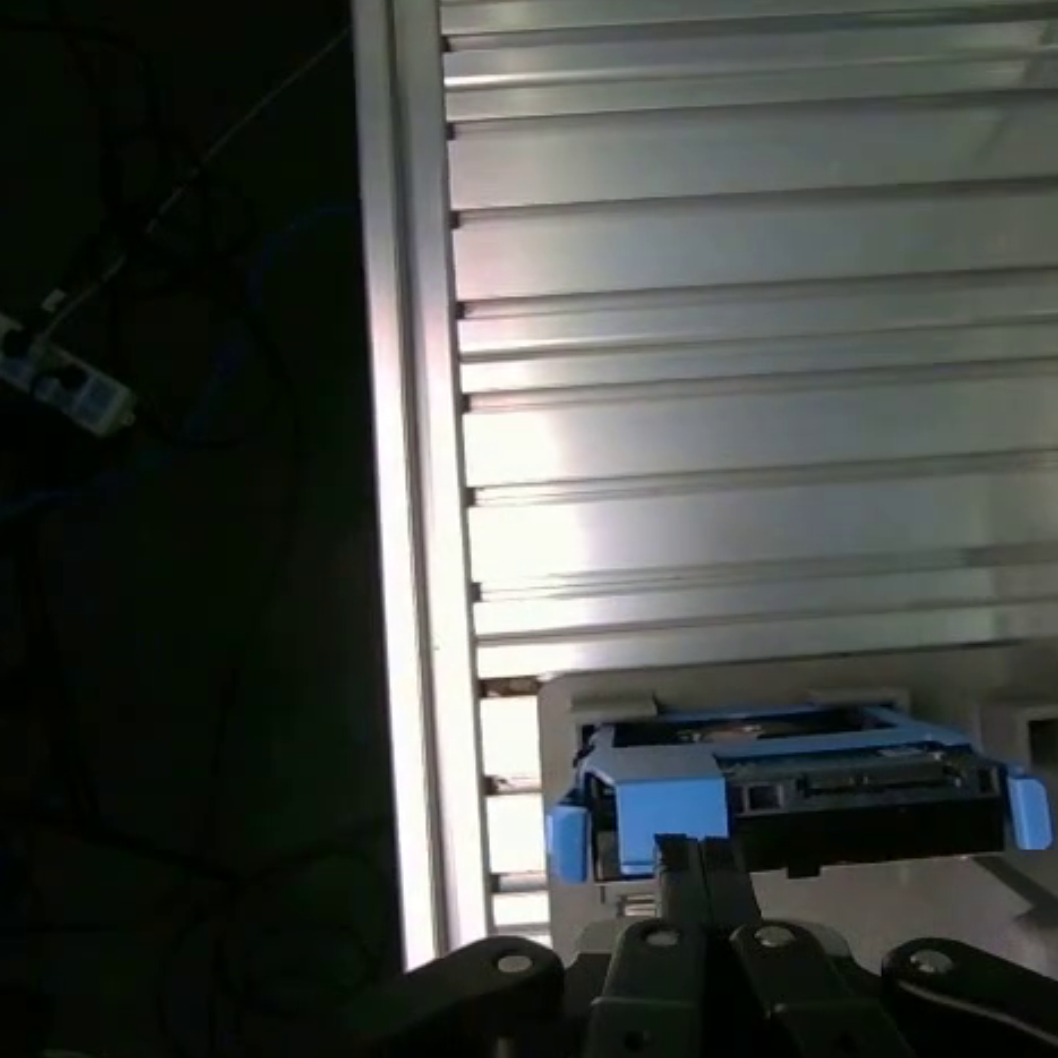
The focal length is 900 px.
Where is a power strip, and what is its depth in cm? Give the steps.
Position in the image: (41, 370)
Opposite edges: (37, 399), (65, 352)
Apparent size = √((65 - 37)² + (399 - 352)²) = 55 px
Physical size ≈ 7.0 cm
Distance = focal length × physical size / apparent size = 900 × 7.0 / 55 = 114.5 cm
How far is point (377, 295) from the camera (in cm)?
37.4
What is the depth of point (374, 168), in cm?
37.7
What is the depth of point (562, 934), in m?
0.353
